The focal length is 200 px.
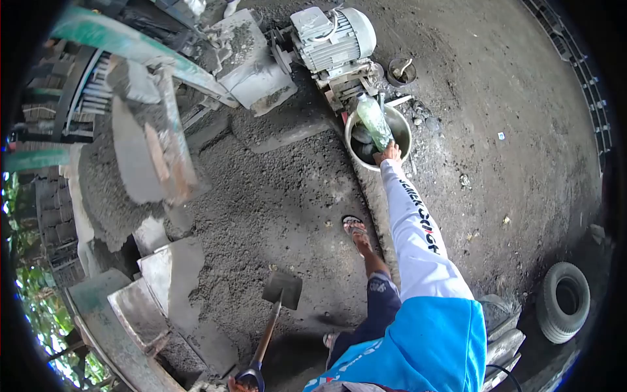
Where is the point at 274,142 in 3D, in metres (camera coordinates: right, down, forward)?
(-0.212, -0.318, 1.123)

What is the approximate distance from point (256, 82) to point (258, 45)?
0.217 meters

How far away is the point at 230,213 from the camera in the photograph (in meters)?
1.299

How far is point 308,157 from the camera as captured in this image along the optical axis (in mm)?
1188

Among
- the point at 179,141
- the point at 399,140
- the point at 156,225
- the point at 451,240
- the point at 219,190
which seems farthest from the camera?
the point at 219,190

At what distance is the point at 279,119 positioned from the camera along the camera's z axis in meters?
1.056

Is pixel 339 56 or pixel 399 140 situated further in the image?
pixel 399 140

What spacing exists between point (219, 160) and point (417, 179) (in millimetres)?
1212

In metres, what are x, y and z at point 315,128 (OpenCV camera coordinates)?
(0.023, -0.382, 1.072)

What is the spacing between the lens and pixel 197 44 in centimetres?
67.7

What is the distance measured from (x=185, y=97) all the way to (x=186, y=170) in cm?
61.9

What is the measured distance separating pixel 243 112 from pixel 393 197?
3.076 feet

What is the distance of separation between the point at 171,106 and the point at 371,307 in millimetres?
934

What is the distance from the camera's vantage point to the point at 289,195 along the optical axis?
123.3 centimetres

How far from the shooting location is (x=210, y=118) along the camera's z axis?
1053 mm

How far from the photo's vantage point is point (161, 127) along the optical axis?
0.402 m

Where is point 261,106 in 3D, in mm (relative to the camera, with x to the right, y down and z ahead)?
(-276, -508, 1009)

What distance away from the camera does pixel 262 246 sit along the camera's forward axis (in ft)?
4.326

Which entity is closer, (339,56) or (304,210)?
(339,56)

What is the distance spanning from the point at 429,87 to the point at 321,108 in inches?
25.50

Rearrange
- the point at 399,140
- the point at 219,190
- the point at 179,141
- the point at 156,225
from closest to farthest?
the point at 179,141 → the point at 399,140 → the point at 156,225 → the point at 219,190

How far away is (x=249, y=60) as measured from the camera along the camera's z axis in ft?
2.241

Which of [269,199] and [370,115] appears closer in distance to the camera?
[370,115]
